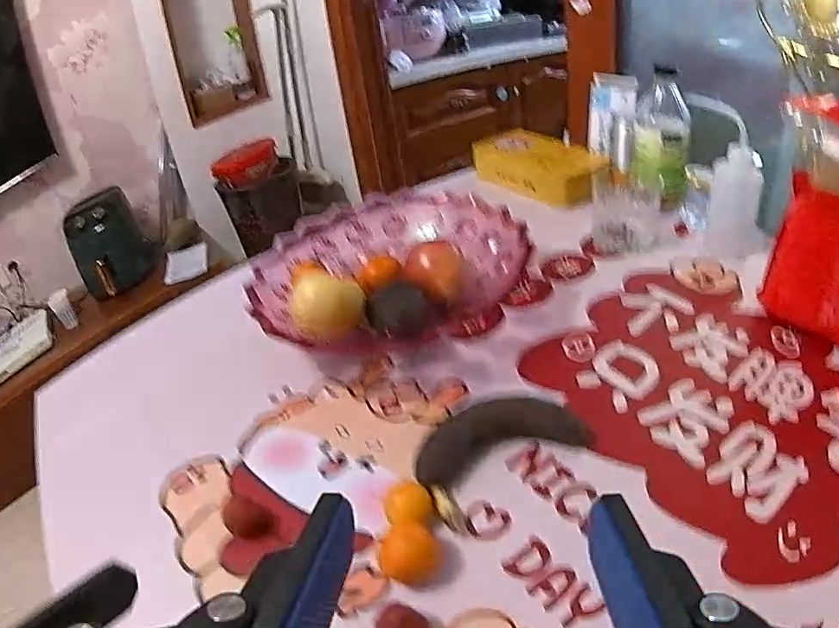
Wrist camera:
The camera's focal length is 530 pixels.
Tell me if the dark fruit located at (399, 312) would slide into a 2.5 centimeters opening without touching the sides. no
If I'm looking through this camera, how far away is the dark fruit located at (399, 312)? around 44.6 centimeters
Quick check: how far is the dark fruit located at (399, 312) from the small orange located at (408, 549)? around 21.2 centimeters
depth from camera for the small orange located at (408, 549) around 30.5 centimeters
